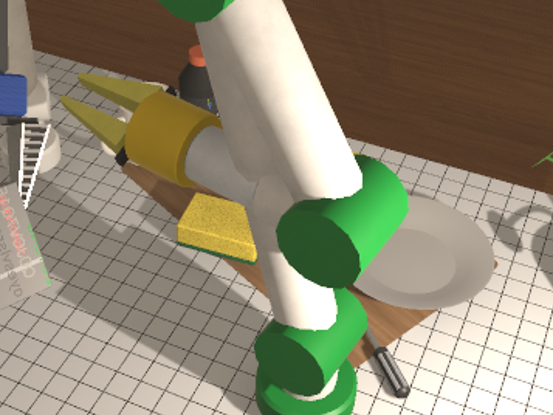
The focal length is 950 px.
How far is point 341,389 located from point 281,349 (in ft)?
0.34

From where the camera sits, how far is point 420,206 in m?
1.19

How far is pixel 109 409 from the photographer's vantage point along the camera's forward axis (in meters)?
0.96

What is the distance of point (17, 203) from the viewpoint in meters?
0.63

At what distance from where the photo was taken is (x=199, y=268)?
1.11 meters

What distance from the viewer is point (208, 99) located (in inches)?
48.48

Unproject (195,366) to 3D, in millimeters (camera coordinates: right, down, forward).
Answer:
(-86, 169, 1006)

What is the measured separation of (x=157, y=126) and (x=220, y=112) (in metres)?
0.08

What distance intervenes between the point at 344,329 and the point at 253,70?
29.5cm

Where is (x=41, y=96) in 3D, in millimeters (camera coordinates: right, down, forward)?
(-292, -137, 1155)

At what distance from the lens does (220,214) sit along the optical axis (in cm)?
113.3

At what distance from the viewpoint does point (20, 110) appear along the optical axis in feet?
2.25

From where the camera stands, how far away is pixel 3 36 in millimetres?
666

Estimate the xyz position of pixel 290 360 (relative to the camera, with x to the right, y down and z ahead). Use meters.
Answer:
(0.012, 0.142, 0.886)

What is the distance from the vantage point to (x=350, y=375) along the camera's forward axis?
0.97 m
